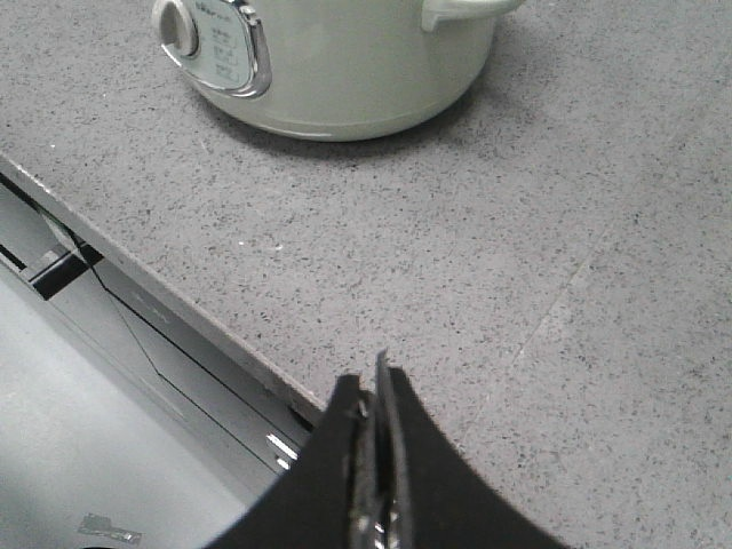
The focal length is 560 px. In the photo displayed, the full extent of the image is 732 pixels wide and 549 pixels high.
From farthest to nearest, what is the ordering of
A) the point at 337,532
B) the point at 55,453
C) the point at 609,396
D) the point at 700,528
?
1. the point at 55,453
2. the point at 609,396
3. the point at 700,528
4. the point at 337,532

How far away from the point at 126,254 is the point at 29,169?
0.341 ft

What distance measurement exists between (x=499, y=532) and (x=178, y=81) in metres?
0.446

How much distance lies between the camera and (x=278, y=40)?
321mm

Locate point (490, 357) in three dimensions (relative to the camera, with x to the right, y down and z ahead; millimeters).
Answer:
(72, 54, 319)

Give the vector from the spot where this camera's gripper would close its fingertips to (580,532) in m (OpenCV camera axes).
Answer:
(0.100, 0.096, 0.152)

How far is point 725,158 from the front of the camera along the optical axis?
421 millimetres

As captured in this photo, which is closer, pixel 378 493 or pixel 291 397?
pixel 378 493

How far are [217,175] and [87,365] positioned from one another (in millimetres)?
1006

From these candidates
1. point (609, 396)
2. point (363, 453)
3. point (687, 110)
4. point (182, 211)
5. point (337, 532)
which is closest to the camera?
point (337, 532)

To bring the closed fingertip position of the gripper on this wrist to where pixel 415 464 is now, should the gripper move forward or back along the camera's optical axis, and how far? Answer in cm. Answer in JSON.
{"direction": "back", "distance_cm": 3.8}

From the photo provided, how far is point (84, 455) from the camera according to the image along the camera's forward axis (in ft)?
3.659

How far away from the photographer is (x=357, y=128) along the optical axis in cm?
37.5

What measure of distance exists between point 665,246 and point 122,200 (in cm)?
35.6

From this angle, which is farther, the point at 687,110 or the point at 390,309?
the point at 687,110

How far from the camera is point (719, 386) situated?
0.315 m

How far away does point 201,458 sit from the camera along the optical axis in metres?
1.119

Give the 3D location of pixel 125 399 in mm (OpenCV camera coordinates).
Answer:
(-493, 288, 1180)

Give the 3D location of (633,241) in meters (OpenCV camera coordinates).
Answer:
(0.177, -0.013, 0.371)

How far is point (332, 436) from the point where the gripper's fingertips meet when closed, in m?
0.031

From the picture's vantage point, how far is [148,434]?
114.3cm

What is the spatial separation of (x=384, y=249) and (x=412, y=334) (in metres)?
0.062

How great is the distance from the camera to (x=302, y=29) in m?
0.314

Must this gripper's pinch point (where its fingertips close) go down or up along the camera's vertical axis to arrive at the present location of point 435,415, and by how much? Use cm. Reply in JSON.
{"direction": "down", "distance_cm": 5.0}

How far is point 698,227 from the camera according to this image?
38.1cm

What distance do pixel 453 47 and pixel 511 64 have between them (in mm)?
141

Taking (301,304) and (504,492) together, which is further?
(301,304)
